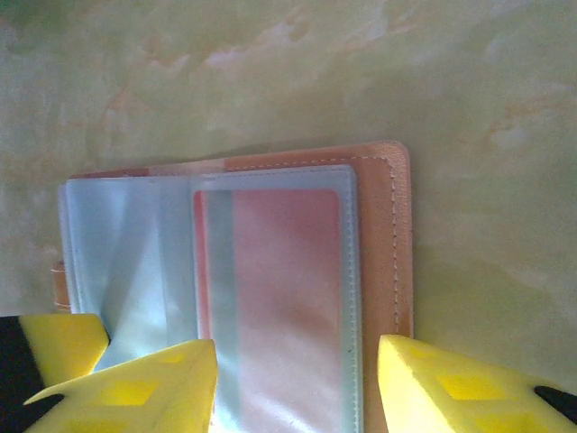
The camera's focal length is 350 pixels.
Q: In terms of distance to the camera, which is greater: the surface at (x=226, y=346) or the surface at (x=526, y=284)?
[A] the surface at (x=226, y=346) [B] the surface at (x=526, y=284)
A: [A]
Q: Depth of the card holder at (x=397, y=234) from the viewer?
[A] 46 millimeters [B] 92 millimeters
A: [B]
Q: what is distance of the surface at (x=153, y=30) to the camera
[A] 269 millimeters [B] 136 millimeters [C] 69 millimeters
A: [B]
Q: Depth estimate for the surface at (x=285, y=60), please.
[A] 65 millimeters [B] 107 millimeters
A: [B]
